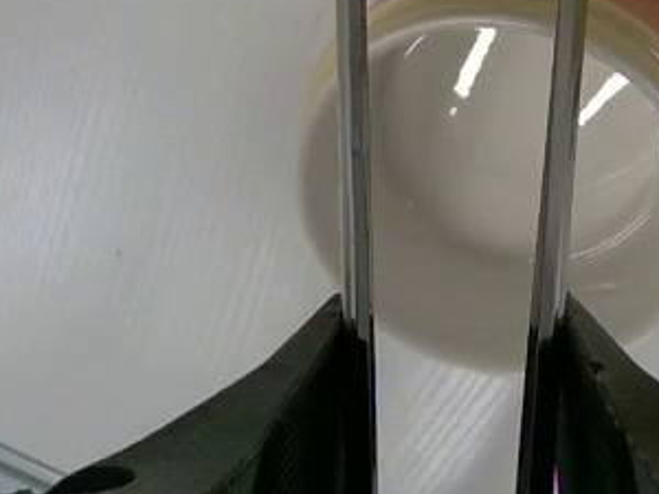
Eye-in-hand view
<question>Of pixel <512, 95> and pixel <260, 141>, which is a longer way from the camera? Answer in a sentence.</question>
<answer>Pixel <260, 141> is more distant.</answer>
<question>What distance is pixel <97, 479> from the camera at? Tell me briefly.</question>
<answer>Around 7.6 cm.</answer>
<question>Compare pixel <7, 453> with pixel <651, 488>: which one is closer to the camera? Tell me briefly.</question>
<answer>Going with pixel <651, 488>.</answer>
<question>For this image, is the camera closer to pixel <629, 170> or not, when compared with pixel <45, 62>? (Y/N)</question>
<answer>Y.</answer>
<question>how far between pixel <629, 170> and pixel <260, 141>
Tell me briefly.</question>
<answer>Around 12.4 cm.</answer>
